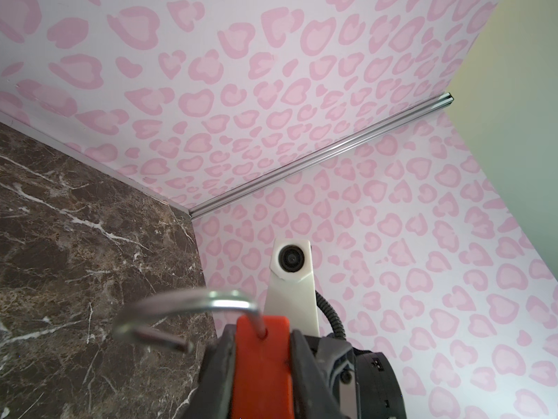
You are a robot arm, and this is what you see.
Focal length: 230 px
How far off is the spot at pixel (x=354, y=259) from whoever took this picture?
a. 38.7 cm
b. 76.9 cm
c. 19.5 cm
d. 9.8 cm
b.

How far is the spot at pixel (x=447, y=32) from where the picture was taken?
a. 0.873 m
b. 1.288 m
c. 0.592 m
c.

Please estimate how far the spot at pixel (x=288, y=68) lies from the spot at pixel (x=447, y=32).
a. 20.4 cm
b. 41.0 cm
b.

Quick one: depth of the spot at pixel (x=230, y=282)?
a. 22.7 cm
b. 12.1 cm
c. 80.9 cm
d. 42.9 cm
c.

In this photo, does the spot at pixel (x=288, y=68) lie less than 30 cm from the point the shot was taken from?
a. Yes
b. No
b.

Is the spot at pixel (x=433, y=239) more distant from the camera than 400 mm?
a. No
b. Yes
b.

